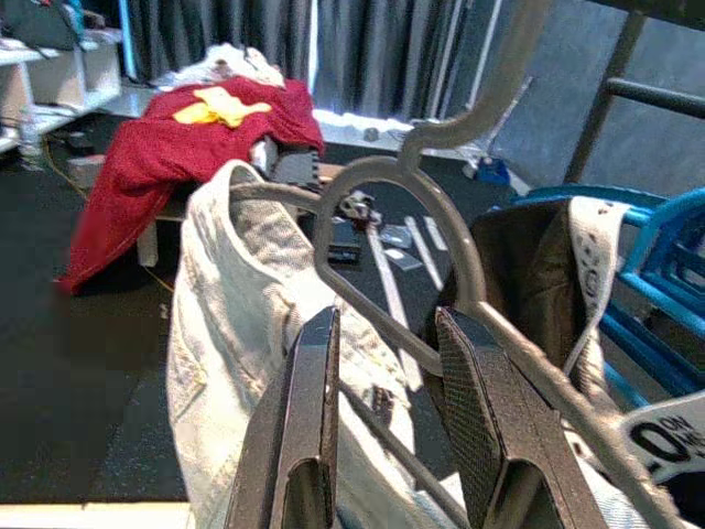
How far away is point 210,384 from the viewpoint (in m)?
0.236

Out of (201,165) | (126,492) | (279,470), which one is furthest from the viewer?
(201,165)

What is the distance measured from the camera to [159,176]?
1.138 metres

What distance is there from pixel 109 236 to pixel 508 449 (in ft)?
4.296

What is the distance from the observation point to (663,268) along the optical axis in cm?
20.3

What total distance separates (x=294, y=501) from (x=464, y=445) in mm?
34

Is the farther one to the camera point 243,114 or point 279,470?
point 243,114

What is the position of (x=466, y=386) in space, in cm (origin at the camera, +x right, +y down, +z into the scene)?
(2.1, 2.3, 8.3)

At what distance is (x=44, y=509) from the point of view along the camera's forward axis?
0.805 meters

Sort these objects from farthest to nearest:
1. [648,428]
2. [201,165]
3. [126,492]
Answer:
[201,165], [126,492], [648,428]

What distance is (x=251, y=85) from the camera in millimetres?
1507

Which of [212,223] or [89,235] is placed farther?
[89,235]

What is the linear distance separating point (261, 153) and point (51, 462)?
80.4cm

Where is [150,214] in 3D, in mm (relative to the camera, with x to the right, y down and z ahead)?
(-527, -120, 1177)

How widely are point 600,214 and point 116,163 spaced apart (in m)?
1.197

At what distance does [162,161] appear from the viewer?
1.147m

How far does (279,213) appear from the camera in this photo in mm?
228

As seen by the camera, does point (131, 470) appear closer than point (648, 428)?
No

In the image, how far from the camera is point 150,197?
1.159 metres

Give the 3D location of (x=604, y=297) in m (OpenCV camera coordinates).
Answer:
(0.117, 0.017, 0.207)

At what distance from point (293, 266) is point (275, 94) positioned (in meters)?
1.431

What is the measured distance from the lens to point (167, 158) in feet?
3.792

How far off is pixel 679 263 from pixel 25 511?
103.6 centimetres
